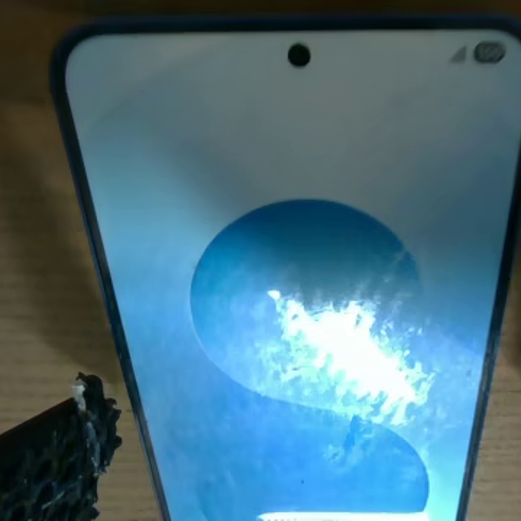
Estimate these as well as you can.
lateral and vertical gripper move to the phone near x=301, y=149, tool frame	Left by 0.3 centimeters, up by 5.5 centimeters
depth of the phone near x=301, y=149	7.7 centimeters
